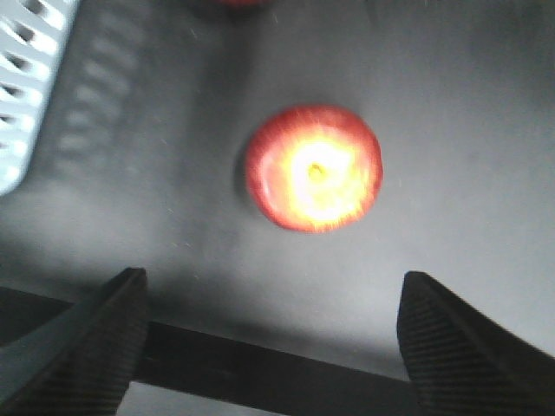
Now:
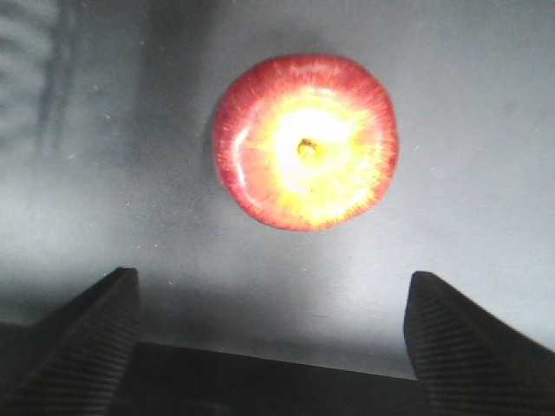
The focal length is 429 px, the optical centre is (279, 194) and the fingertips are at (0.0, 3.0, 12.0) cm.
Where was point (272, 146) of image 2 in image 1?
[291, 166]
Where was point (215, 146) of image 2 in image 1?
[248, 164]
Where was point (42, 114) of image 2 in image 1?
[115, 137]
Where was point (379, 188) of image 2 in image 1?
[366, 203]
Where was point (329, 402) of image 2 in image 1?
[318, 387]
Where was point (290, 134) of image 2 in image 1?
[304, 159]
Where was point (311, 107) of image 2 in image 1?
[321, 140]
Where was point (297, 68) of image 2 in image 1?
[312, 113]
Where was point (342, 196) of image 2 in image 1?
[338, 206]
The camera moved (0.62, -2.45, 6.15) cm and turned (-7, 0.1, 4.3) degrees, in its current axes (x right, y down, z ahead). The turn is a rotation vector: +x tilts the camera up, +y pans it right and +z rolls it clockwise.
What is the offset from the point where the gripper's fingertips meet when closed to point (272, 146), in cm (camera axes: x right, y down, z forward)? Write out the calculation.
Same point in image 1: (291, 166)
Lens distortion: small
Without the rotation = (291, 166) rotated by (7, -0.1, -4.3) degrees = (286, 112)
Parallax in y = 112 − 146 = -34 px
Pixels from centre = 112 − 194 = -82 px
Depth = (focal length × move down − pixels from centre × move ahead) ÷ parallax = (429 × (-2.45) − (-82) × 6.15) ÷ (-34) = (-1051.05 − (-504.3)) ÷ (-34) = -546.75 ÷ (-34) = 16.1 cm
Right of the camera = (x − centre x) × depth ÷ focal length = (272 − 279) × 16.1 ÷ 429 = -0.3 cm
Down from the camera = (y − centre y) × depth ÷ focal length = (146 − 194) × 16.1 ÷ 429 = -1.8 cm
From the fingertips = (right, down, depth) − fingertips = (-0.3, -1.8, 16.1) − (0.0, 3.0, 12.0) = (-0.3, -4.8, 4.1) cm
Is that point where the fingertips would close? no
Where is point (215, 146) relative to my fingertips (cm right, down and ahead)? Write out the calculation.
Same point in image 1: (248, 164)
Lens distortion: small
Without the rotation = (248, 164) rotated by (7, -0.1, -4.3) degrees = (243, 113)
Parallax in y = 113 − 146 = -33 px
Pixels from centre = 113 − 194 = -81 px
Depth = (focal length × move down − pixels from centre × move ahead) ÷ parallax = (429 × (-2.45) − (-81) × 6.15) ÷ (-33) = (-1051.05 − (-498.15)) ÷ (-33) = -552.9 ÷ (-33) = 16.8 cm
Right of the camera = (x − centre x) × depth ÷ focal length = (215 − 279) × 16.8 ÷ 429 = -2.5 cm
Down from the camera = (y − centre y) × depth ÷ focal length = (146 − 194) × 16.8 ÷ 429 = -1.9 cm
From the fingertips = (right, down, depth) − fingertips = (-2.5, -1.9, 16.8) − (0.0, 3.0, 12.0) = (-2.5, -4.9, 4.8) cm
Is that point where the fingertips would close? no
